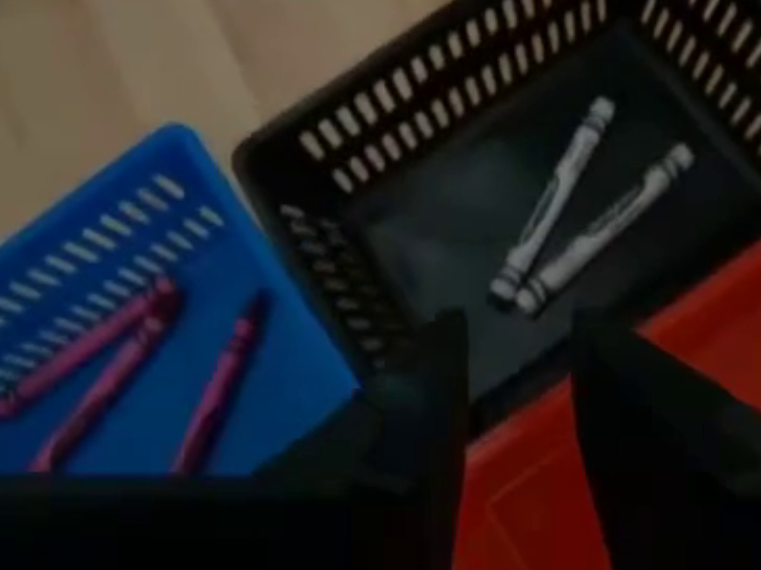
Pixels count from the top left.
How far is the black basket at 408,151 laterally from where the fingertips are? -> 2.8 centimetres left
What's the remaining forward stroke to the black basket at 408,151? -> Around 13.7 centimetres
